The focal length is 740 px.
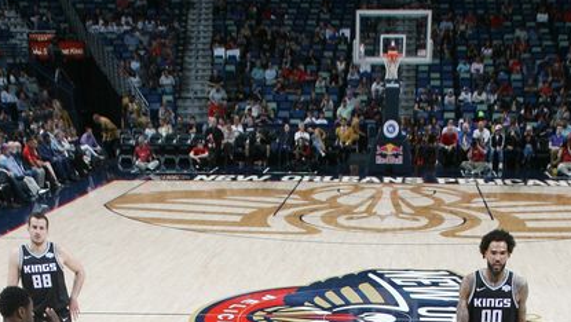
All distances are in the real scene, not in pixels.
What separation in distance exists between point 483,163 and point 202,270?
9.68 metres

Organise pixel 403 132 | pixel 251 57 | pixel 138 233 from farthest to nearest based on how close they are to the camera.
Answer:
pixel 251 57, pixel 403 132, pixel 138 233

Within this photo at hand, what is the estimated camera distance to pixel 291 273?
9.90 m

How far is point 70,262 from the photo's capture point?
5891 millimetres

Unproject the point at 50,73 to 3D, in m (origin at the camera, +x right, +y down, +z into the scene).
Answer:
(-7.01, -2.62, 22.57)

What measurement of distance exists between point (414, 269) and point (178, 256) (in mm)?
3422

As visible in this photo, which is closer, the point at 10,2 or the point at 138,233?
the point at 138,233

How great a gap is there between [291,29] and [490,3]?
7.22m

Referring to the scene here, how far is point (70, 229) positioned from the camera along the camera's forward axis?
12642mm

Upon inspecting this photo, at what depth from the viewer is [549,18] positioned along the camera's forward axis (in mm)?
24852

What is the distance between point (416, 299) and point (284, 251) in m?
2.81

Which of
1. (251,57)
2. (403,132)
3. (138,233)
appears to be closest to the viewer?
(138,233)

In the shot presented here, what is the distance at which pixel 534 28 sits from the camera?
24623 millimetres

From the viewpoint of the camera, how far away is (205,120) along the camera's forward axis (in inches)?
917

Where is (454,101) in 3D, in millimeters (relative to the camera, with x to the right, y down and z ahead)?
(5009, -1769, 21492)

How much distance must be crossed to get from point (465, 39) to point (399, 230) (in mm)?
13705

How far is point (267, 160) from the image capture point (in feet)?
61.9

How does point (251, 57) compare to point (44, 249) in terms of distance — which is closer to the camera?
point (44, 249)

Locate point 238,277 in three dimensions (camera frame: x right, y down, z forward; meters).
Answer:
(-0.60, 1.52, 9.77)

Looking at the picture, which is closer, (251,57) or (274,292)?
(274,292)

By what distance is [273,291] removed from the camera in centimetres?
915

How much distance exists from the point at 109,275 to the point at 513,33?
18541mm

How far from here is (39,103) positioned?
68.7 feet
